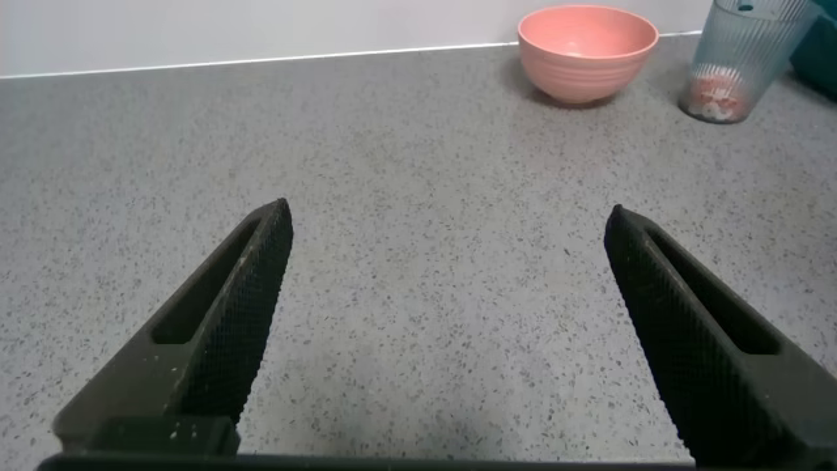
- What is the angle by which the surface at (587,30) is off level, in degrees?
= 54
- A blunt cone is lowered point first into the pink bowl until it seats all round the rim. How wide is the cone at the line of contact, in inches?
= 5.1
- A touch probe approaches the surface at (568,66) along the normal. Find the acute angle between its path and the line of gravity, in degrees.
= 76
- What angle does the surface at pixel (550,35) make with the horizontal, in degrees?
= 57
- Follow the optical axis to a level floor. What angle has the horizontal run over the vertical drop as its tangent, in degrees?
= 44
